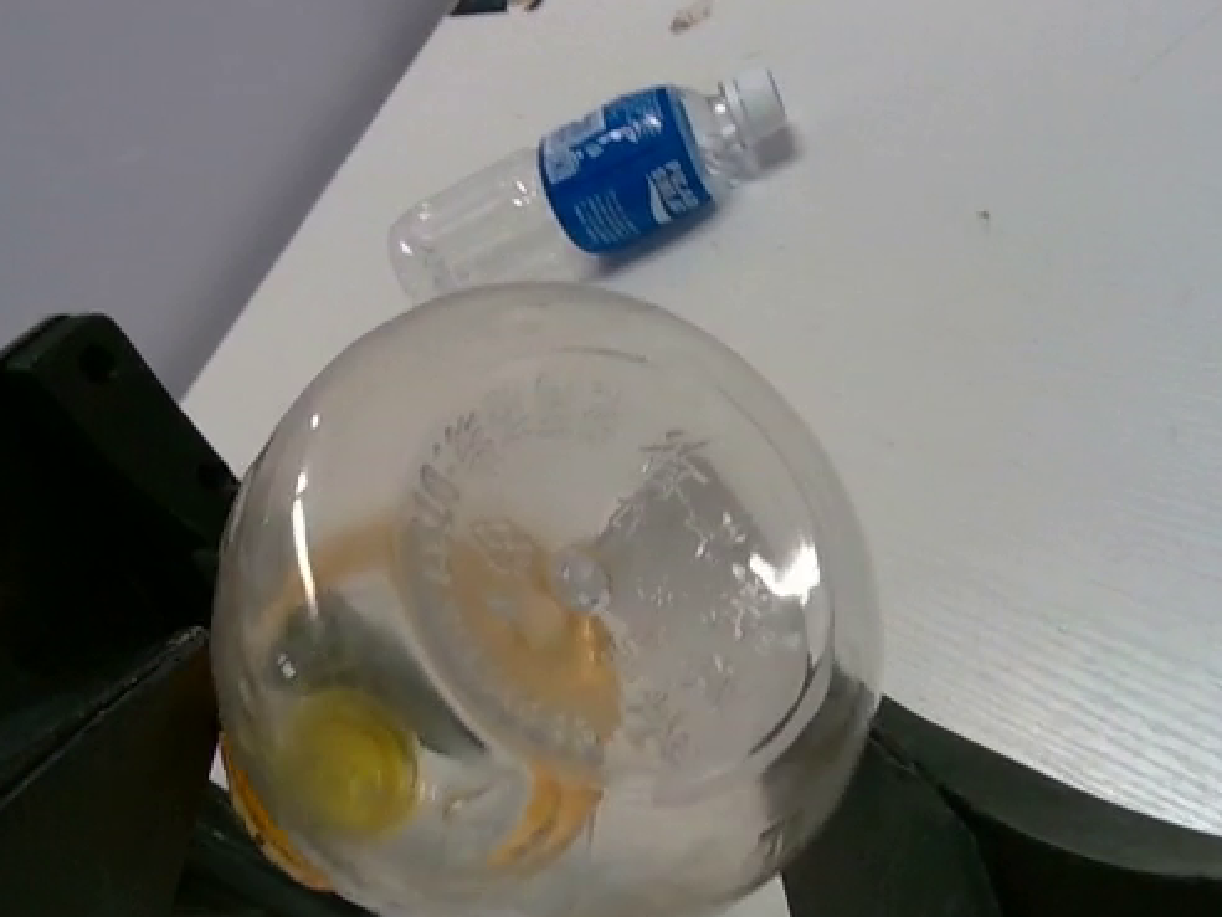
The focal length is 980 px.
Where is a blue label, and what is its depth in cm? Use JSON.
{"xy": [622, 170], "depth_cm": 45.9}
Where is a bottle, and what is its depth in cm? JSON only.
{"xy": [579, 197], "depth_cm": 47.0}
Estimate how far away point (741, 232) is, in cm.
46.6
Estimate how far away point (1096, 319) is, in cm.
34.5
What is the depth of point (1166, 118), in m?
0.363
